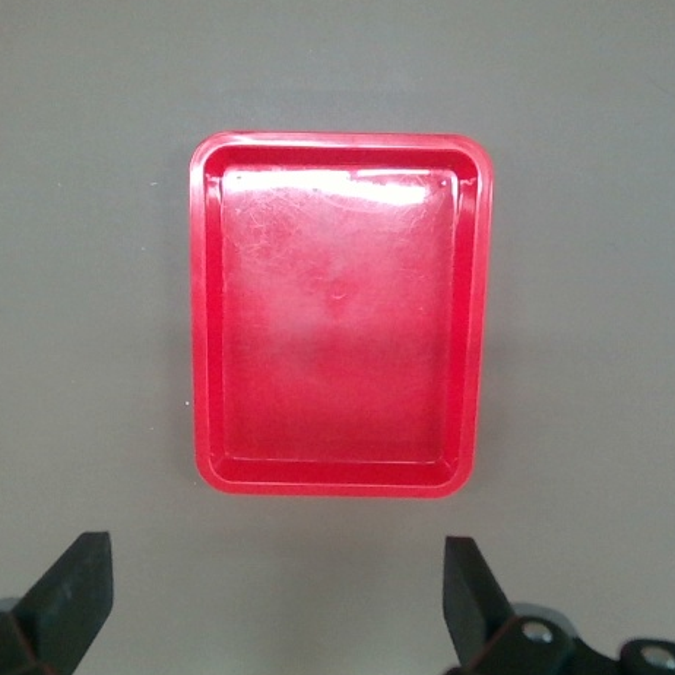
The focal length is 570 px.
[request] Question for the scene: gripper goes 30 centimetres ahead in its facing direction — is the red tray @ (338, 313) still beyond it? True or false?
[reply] True
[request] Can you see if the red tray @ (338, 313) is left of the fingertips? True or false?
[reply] False
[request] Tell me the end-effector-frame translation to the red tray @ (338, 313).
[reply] 3.1 centimetres to the right, 4.4 centimetres up and 38.4 centimetres forward
